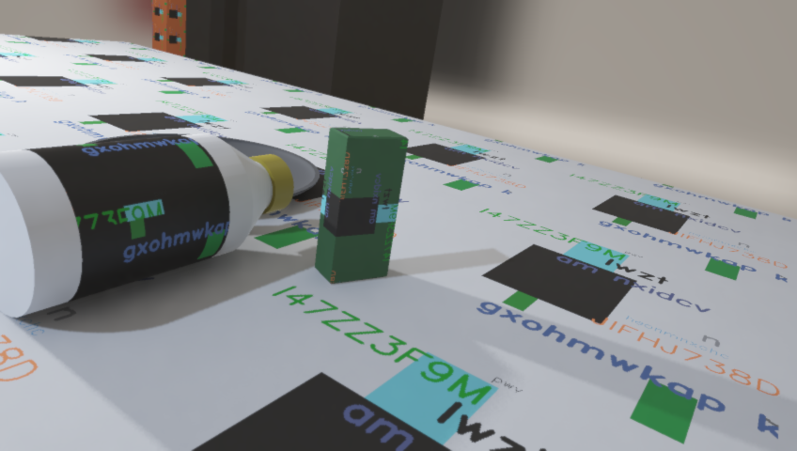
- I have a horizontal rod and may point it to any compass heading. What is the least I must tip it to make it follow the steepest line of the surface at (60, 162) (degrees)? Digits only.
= 19
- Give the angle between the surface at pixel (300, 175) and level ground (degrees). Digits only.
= 20
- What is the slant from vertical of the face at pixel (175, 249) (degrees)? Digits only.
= 17
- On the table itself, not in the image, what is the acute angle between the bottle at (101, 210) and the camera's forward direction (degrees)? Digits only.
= 31
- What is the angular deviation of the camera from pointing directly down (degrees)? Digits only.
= 70
